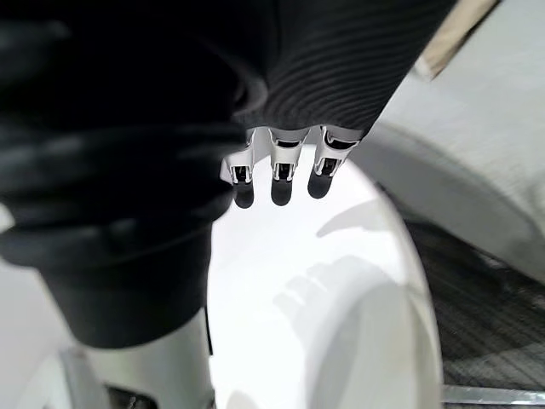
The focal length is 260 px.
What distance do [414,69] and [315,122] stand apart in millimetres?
436

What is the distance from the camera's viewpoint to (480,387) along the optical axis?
497 mm

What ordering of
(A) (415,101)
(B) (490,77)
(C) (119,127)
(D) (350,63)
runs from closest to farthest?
1. (C) (119,127)
2. (D) (350,63)
3. (B) (490,77)
4. (A) (415,101)

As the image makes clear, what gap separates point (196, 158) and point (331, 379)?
9.21 inches

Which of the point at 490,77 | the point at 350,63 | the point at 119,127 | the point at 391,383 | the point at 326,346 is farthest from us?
the point at 490,77

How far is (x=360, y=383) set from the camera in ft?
0.660

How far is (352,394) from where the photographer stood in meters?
0.202

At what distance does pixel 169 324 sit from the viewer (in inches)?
2.53

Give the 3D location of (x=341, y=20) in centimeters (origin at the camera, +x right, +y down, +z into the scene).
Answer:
(1.6, -4.0, 5.2)

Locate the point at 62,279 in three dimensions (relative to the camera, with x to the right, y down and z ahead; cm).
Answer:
(-4.0, 1.3, 5.1)

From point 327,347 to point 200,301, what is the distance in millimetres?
201

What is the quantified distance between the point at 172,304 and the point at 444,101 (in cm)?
43.5

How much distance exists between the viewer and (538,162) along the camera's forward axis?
0.244 metres

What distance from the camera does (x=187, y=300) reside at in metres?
0.065

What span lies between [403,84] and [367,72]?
46.2 centimetres

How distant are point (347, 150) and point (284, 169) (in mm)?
40

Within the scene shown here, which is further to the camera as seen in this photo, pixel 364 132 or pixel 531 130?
pixel 531 130

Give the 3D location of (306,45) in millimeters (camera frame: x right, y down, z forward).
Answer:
(9, -38, 56)

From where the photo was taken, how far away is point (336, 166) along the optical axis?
14.3 centimetres

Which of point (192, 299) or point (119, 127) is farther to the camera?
point (192, 299)

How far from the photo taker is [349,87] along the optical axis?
2.79 inches

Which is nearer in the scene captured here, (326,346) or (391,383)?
(391,383)

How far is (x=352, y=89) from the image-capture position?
72 millimetres
